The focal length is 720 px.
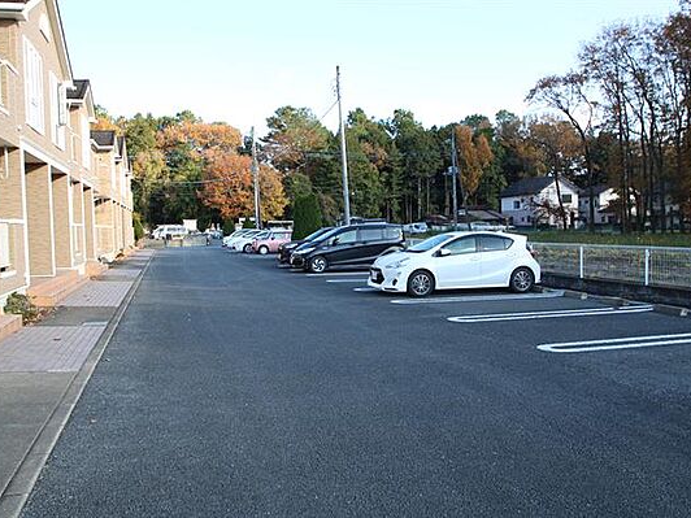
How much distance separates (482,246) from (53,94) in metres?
12.7

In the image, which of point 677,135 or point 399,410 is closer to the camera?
point 399,410

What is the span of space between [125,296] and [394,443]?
43.5 feet

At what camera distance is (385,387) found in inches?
290

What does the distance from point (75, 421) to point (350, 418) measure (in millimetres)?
2420

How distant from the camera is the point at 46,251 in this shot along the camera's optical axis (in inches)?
700

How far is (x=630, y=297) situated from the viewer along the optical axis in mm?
14792

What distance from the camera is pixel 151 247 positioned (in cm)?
6410

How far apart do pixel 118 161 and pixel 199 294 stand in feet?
97.4

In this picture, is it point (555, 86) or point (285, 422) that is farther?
point (555, 86)

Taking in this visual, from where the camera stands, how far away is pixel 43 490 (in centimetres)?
462

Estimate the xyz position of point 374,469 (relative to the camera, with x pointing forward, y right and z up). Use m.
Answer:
(4.92, 0.20, -1.44)

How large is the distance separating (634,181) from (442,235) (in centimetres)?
4227

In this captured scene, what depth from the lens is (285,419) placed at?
20.4 feet

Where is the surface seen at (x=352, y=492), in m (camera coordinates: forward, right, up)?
(4.51, 0.04, -1.47)

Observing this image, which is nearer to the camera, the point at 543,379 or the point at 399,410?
the point at 399,410

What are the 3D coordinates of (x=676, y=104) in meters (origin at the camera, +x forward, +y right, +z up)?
(46.09, 21.06, 9.85)

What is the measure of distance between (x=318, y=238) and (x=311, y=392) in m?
20.1

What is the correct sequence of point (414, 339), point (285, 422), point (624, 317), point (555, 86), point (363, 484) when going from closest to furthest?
point (363, 484) < point (285, 422) < point (414, 339) < point (624, 317) < point (555, 86)

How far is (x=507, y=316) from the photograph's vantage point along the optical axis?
1277cm

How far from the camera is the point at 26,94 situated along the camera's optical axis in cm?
1600

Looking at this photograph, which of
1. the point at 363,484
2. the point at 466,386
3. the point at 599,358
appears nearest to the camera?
the point at 363,484

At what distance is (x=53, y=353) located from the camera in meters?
9.43
